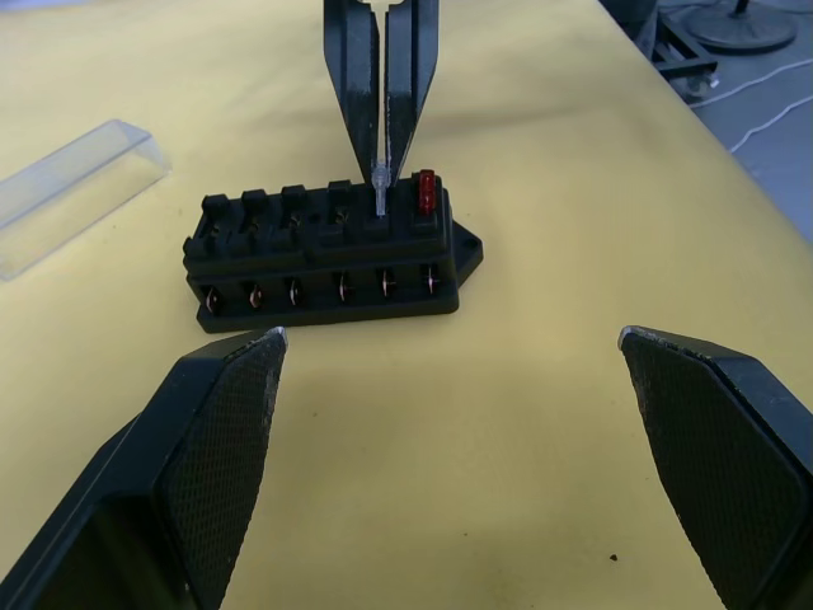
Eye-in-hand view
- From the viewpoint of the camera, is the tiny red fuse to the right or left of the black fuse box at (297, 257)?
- right
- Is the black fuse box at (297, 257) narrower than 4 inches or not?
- yes
